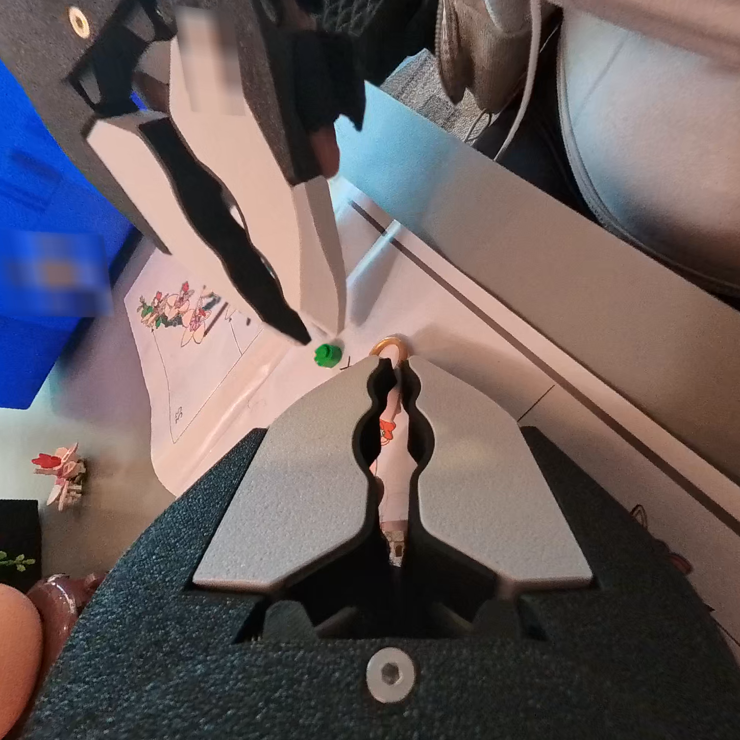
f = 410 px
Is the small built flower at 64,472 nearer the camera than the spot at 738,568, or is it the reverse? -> the spot at 738,568
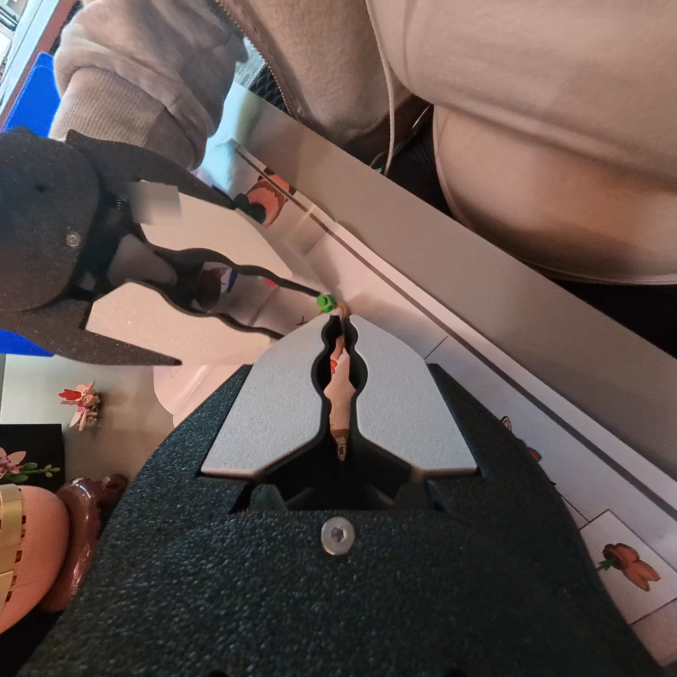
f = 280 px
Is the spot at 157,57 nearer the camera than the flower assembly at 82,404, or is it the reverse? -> the spot at 157,57
